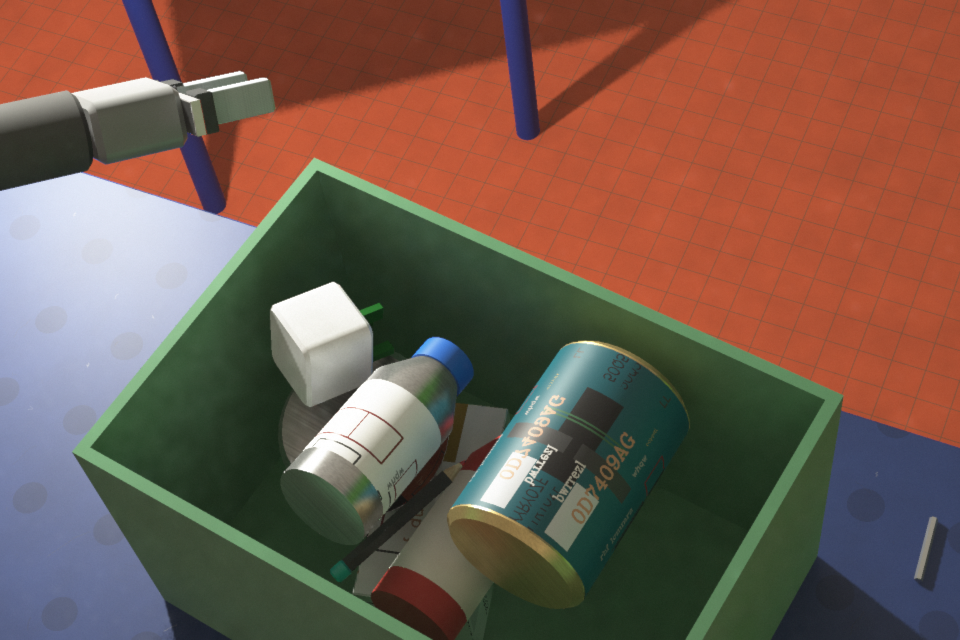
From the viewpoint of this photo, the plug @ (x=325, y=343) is 0.816 m away.
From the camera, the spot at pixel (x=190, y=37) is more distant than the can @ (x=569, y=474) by 1.360 m.
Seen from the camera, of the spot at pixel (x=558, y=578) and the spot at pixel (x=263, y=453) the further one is the spot at pixel (x=263, y=453).
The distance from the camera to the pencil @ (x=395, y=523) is 0.818 m.
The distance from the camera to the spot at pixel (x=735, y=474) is 0.866 m.
